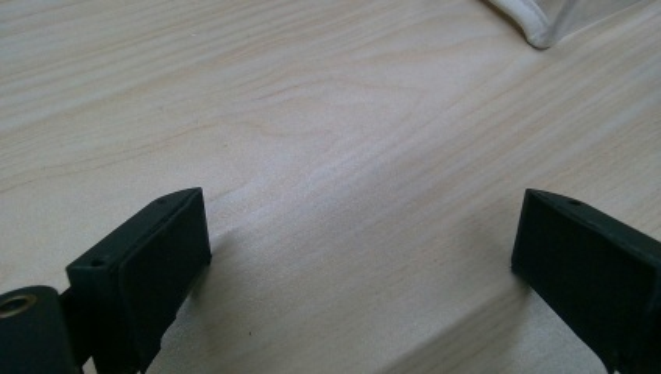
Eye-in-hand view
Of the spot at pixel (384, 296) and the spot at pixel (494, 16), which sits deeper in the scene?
spot at pixel (494, 16)
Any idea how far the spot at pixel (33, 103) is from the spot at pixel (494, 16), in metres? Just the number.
0.191
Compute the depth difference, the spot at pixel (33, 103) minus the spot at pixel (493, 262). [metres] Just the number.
0.027
